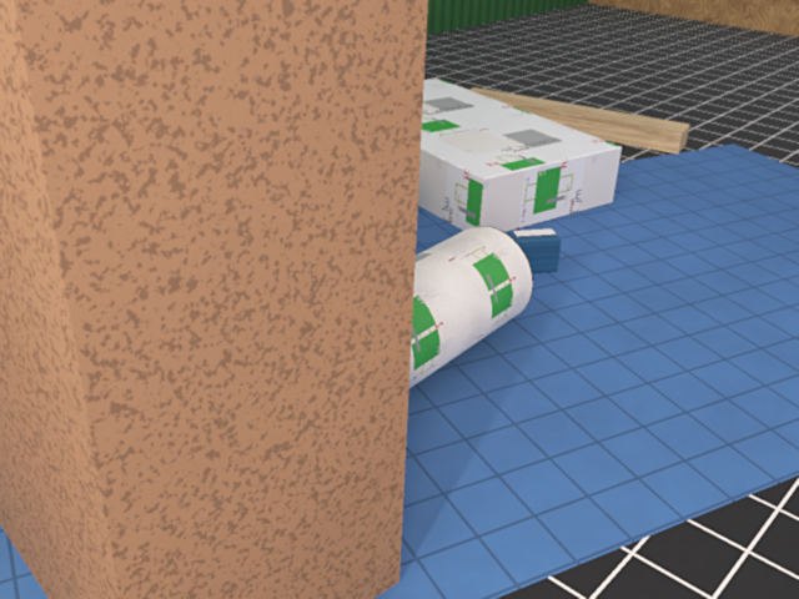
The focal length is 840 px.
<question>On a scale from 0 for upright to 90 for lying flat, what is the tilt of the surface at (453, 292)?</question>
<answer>46°</answer>
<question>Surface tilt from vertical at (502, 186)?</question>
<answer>0°</answer>
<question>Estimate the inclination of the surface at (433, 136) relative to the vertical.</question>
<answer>90°</answer>
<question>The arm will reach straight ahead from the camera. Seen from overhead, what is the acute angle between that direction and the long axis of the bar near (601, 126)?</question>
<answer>62°</answer>
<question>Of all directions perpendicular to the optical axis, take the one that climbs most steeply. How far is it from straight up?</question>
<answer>29°</answer>
